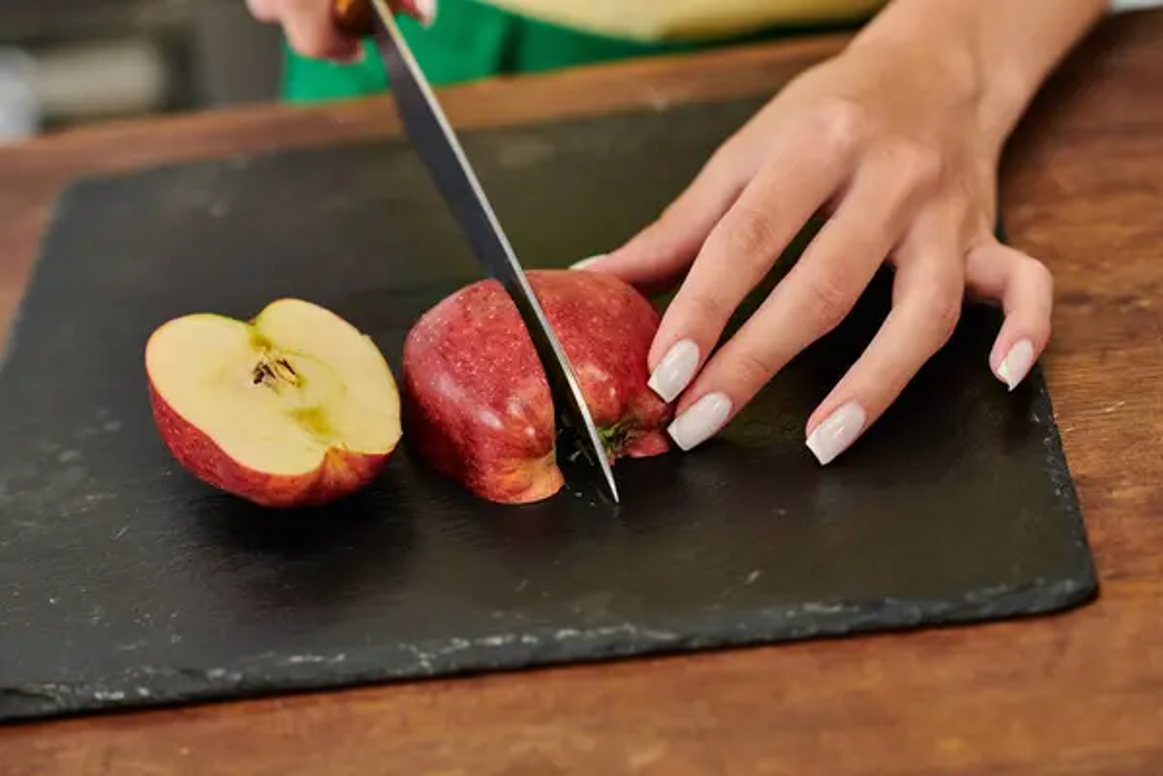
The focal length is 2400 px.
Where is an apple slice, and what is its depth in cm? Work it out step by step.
Position in the image: (274, 402)
Edge pixels: (146, 371), (400, 433)
Apparent span = √((400 - 146)² + (433 - 371)²) = 261 px
Actual span ≈ 7.5 cm
Distance = focal length · actual span / apparent span = 2400 · 7.5 / 261 = 69.0 cm
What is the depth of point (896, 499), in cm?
66.8
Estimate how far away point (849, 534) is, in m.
0.66
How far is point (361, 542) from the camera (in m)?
0.68
